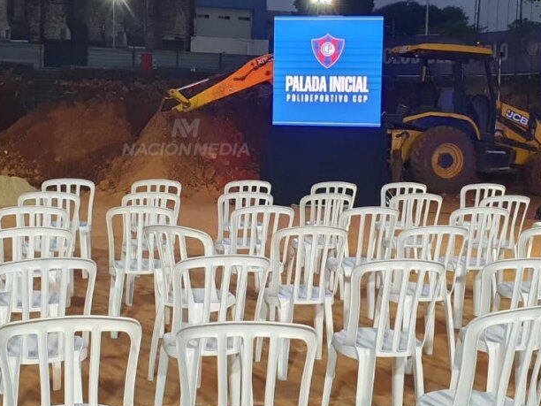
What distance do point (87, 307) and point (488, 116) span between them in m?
9.79

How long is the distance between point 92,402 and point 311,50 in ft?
26.4

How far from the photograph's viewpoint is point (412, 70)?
72.1 feet

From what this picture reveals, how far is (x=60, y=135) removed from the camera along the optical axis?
13.1 meters

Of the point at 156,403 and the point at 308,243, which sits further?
the point at 308,243

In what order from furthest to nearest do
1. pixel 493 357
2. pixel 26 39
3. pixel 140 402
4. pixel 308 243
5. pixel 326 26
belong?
pixel 26 39 > pixel 326 26 > pixel 308 243 > pixel 140 402 > pixel 493 357

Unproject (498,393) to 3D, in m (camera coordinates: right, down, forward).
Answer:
(0.73, 0.61, 2.60)

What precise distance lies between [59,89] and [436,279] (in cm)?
1698

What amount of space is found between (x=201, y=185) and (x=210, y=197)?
0.40 m

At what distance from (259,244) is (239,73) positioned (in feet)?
21.5

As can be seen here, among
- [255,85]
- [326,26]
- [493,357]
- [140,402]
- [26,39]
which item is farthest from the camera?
[26,39]

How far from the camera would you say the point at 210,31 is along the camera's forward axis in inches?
1395

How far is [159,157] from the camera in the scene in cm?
1228

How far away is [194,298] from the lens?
163 inches

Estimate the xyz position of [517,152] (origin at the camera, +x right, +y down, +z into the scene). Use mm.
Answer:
(3821, -780, 12517)

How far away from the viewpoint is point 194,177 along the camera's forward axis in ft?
40.6

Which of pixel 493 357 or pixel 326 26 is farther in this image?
pixel 326 26

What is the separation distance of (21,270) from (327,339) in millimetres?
2195

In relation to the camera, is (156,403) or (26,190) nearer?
(156,403)

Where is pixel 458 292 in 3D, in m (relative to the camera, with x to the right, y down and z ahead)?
(1.12, 0.53, 4.85)

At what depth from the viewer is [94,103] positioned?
1402cm

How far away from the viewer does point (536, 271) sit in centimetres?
339

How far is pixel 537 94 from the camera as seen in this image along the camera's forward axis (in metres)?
20.1
